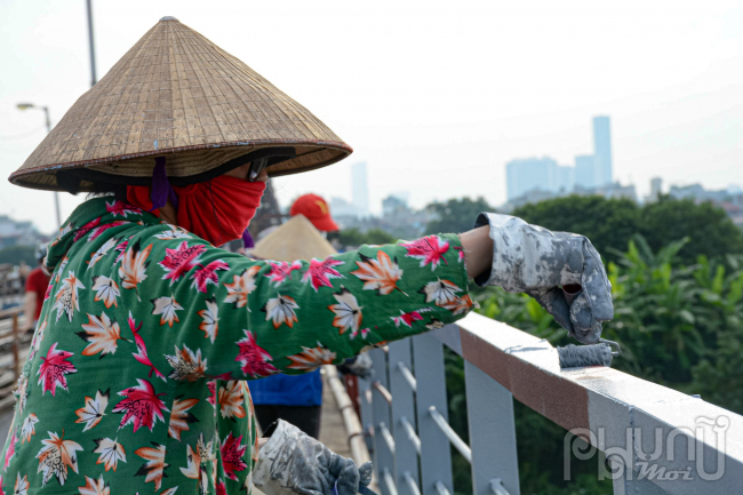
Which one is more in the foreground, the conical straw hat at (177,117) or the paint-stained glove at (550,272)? the paint-stained glove
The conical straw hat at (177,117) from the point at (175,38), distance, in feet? 0.6 feet
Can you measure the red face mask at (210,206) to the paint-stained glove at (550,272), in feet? 1.6 feet
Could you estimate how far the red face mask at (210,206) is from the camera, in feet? 4.3 feet
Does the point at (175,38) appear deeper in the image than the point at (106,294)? yep
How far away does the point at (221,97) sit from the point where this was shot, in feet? 4.1 feet
